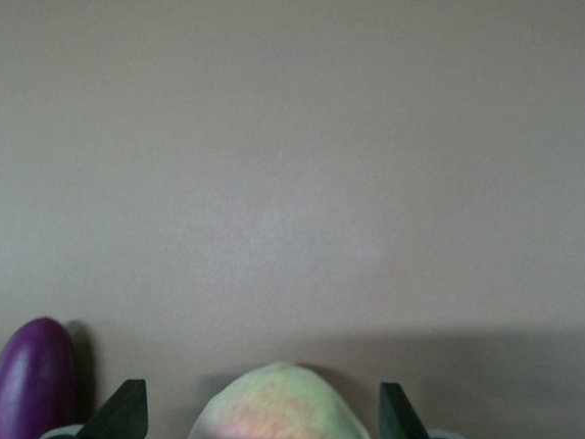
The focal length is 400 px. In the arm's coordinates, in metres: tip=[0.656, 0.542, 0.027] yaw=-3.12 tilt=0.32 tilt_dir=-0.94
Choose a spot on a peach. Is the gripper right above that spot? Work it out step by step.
Peach: at (286, 428)
Going straight down, the gripper lands at: (266, 390)
Error right in the image ≈ 0.014 m
Error up in the image ≈ -0.006 m
Image right, in the arm's axes = (cos(yaw), sin(yaw)) = (cos(-3.12), sin(-3.12)) = (-1.000, -0.022)
Image up, in the arm's axes = (-sin(yaw), cos(yaw)) = (0.022, -1.000)
Move = error right × image right + error up × image up = 0.014 × (-1.000, -0.022) + (-0.006) × (0.022, -1.000) = (-0.014, 0.006) m
New position = tip + move = (0.656, 0.542) + (-0.014, 0.006) = (0.642, 0.548) m
Distance to move = √((-0.014)² + 0.006²) = 0.015 m
Lined up (within 0.02 m)? 0.015 < 0.02, so yes
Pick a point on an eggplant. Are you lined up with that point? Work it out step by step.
Eggplant: at (27, 394)
Going straight down, the gripper lands at: (266, 390)
Error right in the image ≈ -0.108 m
Error up in the image ≈ -0.004 m
Image right, in the arm's axes = (cos(yaw), sin(yaw)) = (cos(-3.12), sin(-3.12)) = (-1.000, -0.022)
Image up, in the arm's axes = (-sin(yaw), cos(yaw)) = (0.022, -1.000)
Move = error right × image right + error up × image up = -0.108 × (-1.000, -0.022) + (-0.004) × (0.022, -1.000) = (0.108, 0.006) m
New position = tip + move = (0.656, 0.542) + (0.108, 0.006) = (0.764, 0.548) m
Distance to move = √(0.108² + 0.006²) = 0.108 m
Lined up (within 0.02 m)? 0.108 ≥ 0.02, so no
